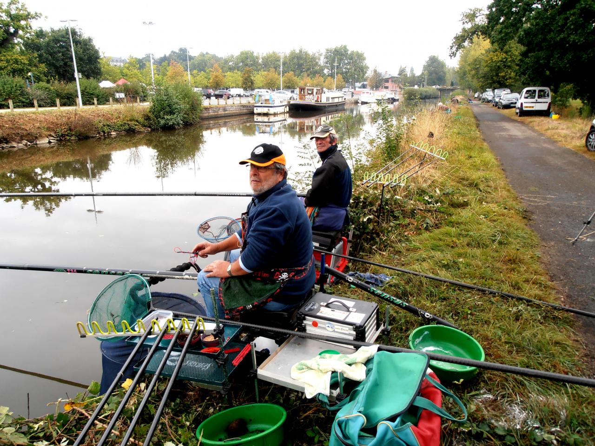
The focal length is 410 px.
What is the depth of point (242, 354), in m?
2.650
